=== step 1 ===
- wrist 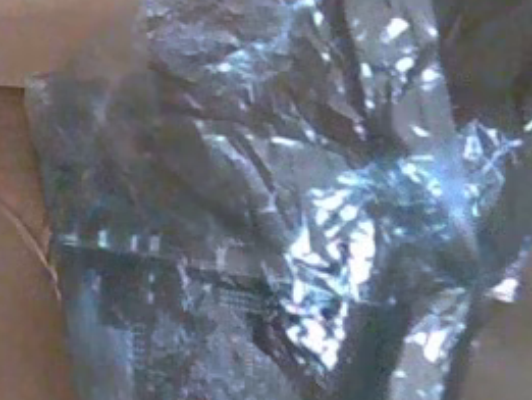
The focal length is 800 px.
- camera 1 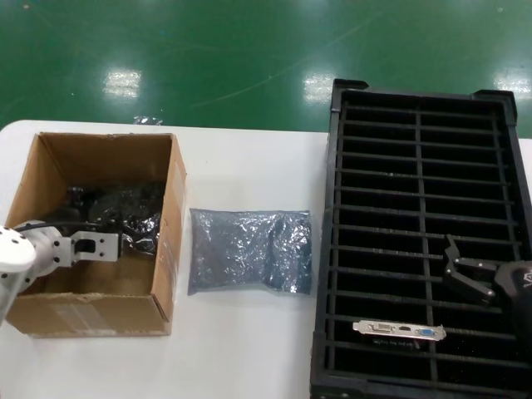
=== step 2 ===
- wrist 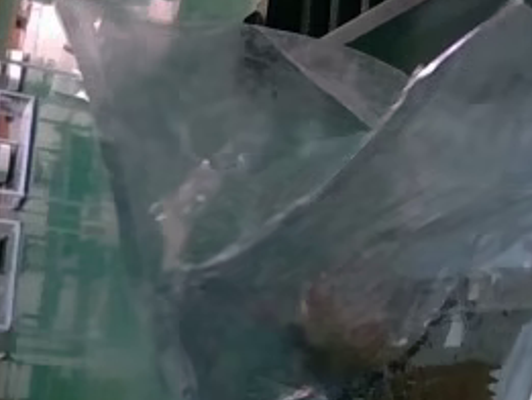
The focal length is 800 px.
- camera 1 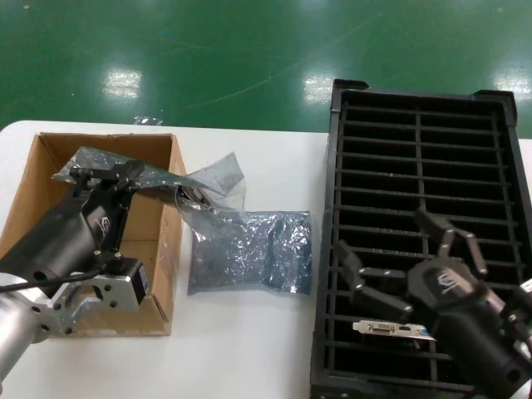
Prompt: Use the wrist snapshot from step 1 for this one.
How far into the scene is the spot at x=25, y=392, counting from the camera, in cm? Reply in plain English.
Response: The distance between the camera and the spot at x=25, y=392 comes out to 24.7 cm.

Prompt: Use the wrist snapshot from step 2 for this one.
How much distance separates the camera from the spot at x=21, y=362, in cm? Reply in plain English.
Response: The distance between the camera and the spot at x=21, y=362 comes out to 556.6 cm.

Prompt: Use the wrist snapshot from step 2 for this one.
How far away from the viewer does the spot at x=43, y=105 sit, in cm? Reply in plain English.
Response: The spot at x=43, y=105 is at a depth of 616.5 cm.

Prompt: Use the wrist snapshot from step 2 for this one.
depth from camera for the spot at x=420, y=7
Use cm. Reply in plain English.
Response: The distance between the lens and the spot at x=420, y=7 is 45.2 cm.

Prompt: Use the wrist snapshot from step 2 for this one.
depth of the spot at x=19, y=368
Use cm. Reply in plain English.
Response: Measured from the camera, the spot at x=19, y=368 is 561.3 cm away.

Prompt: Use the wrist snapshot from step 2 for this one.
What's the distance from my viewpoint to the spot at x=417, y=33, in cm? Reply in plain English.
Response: The depth of the spot at x=417, y=33 is 48.6 cm.

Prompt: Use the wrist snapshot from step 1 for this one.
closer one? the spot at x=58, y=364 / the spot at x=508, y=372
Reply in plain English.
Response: The spot at x=58, y=364 and the spot at x=508, y=372 differ in depth, and the closer of them is the spot at x=508, y=372.

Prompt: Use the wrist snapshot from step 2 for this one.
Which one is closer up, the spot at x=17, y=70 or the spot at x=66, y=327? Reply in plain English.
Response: Weighing the spot at x=17, y=70 against the spot at x=66, y=327 for camera distance, the nearer is the spot at x=66, y=327.

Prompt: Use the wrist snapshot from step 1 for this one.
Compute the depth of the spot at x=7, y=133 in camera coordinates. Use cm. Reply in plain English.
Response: The camera sees the spot at x=7, y=133 at a depth of 25.2 cm.

